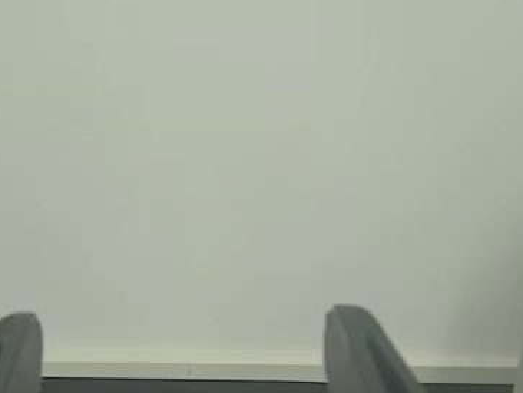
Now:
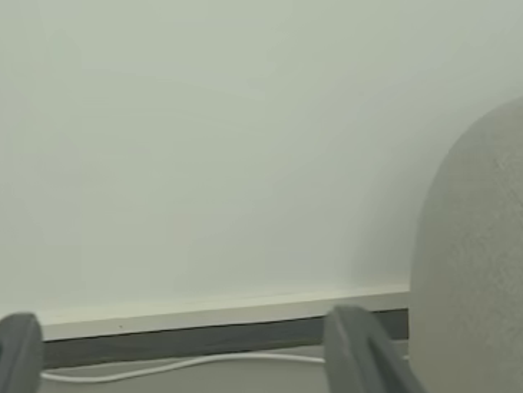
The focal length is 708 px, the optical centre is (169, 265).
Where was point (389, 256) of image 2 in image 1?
[497, 330]
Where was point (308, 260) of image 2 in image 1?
[396, 322]
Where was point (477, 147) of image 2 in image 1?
out of view
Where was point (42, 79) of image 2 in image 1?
[127, 114]
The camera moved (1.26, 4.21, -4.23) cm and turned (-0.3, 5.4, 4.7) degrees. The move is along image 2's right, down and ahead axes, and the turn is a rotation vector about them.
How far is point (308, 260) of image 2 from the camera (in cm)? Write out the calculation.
In image 1: (396, 322)
Lens distortion: small
Corrected for the turn = (396, 322) rotated by (0.3, -5.4, -4.7) degrees = (328, 301)
Disparity in y = 301 - 260 = 41 px
Pixels from centre = 301 - 265 = 36 px
Depth = (focal length * move down - pixels from centre * move ahead) / disparity = (708 * 4.21 - 36 * (-4.23)) / 41 = (2980.68 - (-152.28)) / 41 = 3132.96 / 41 = 76.4 cm
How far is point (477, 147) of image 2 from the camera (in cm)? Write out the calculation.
In image 1: out of view, so can't triangulate
Depth ≈ 46.6 cm
